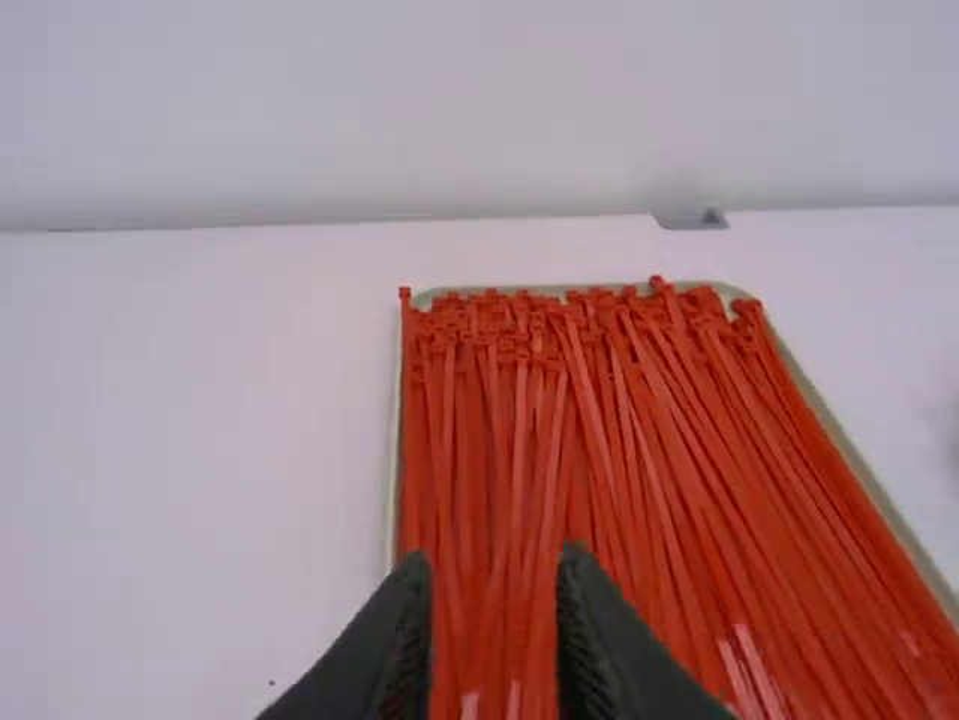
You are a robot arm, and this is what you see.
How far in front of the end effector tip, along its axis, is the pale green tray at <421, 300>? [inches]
13.2 inches
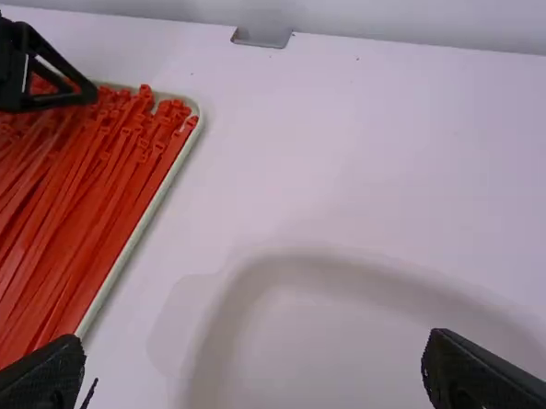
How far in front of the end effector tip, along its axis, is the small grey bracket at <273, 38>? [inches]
15.0 inches
